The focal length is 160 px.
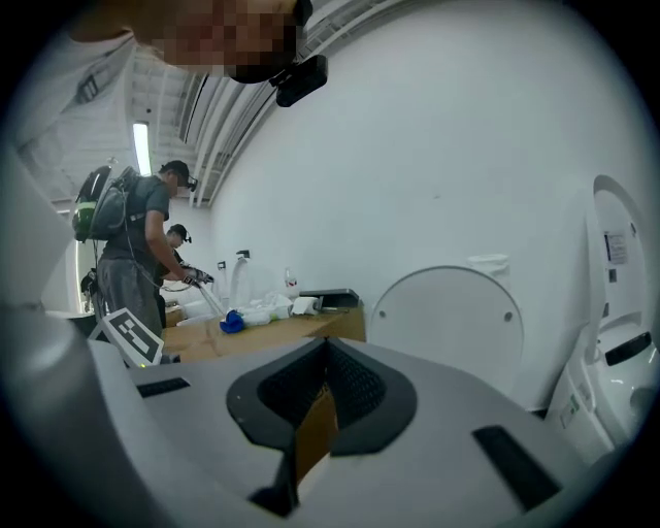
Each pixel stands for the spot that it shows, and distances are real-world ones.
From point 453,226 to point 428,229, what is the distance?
8.8cm

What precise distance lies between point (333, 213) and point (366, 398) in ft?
2.570

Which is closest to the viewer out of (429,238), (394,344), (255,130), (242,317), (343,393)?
(343,393)

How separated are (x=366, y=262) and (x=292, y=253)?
0.545 meters

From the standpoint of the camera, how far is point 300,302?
672 millimetres

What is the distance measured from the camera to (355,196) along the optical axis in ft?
2.269

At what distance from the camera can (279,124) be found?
105.5cm

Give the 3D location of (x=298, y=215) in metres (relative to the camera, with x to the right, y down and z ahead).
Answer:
(-0.201, -0.302, 0.957)

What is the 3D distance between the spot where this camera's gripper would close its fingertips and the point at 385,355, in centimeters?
4.7

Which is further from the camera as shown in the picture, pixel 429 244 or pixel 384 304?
pixel 429 244

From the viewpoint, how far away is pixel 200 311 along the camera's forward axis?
2060 millimetres

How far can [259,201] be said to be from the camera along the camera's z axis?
1.297m

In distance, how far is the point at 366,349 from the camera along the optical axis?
0.302ft

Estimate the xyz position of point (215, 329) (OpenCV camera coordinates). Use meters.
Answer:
(-0.505, 0.295, 0.561)

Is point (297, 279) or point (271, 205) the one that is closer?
point (297, 279)

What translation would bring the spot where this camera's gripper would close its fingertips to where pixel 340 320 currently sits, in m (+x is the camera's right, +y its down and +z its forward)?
(0.048, 0.170, 0.470)

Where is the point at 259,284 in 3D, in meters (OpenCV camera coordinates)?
(-0.680, 0.209, 1.411)

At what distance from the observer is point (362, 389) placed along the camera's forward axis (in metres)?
0.070

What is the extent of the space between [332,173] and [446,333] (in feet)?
2.713

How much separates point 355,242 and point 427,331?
1.638 feet

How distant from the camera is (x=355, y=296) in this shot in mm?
622

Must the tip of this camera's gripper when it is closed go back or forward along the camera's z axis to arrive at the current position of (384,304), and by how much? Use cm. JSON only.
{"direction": "forward", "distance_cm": 25.2}

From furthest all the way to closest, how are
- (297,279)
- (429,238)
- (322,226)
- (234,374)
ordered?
(297,279), (322,226), (429,238), (234,374)

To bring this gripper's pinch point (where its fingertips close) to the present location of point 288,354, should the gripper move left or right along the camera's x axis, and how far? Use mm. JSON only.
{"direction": "left", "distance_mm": 18}

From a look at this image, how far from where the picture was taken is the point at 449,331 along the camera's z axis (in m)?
0.257

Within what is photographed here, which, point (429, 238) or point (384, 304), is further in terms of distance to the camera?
point (429, 238)

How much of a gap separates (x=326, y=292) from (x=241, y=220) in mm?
1500
